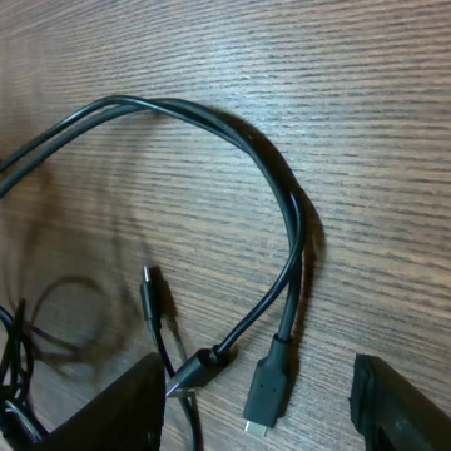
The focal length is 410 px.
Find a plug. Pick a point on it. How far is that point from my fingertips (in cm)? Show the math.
Where the fingertips would meet: pixel (264, 373), depth ≈ 9.5 cm
Plug: pixel (267, 393), depth ≈ 14.1 cm
Ahead = object depth - fingertip depth = 14.1 - 9.5 = 4.6 cm
Right of the fingertips ≈ 0.1 cm
Down from the fingertips ≈ 2.4 cm
Distance = √(ahead² + right² + down²) = √(4.6² + 0.1² + 2.4²) = 5.2 cm
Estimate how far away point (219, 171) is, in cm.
15.3
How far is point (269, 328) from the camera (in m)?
0.15
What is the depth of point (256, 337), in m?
0.15
